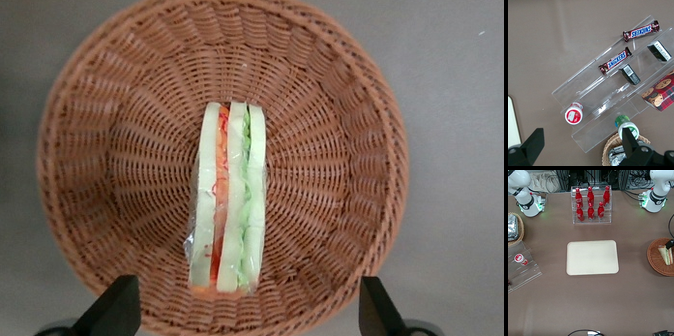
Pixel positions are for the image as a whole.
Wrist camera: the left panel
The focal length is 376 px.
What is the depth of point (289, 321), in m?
0.312
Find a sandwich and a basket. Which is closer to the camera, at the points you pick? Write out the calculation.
Sandwich: pixel (226, 201), depth ≈ 25.6 cm
Basket: pixel (94, 158), depth ≈ 32.5 cm
Compare the depths: 25.6 < 32.5
Closer to the camera: sandwich
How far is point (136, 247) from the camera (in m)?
0.344
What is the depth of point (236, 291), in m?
0.245
